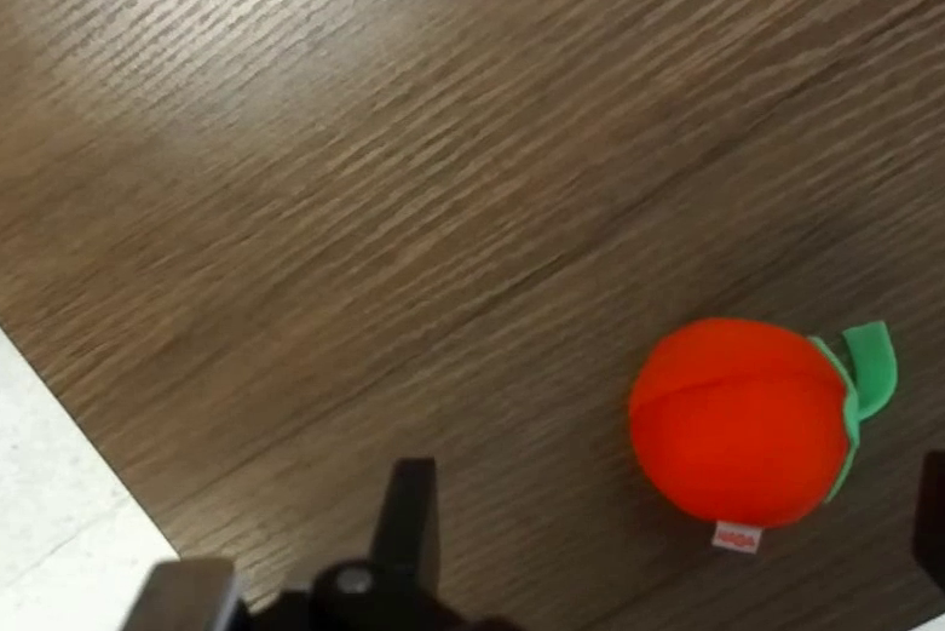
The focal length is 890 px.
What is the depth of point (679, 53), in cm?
22.5
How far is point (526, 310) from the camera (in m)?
0.245
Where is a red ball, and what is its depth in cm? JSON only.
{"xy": [741, 419], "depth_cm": 21.0}
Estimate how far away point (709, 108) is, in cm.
22.8
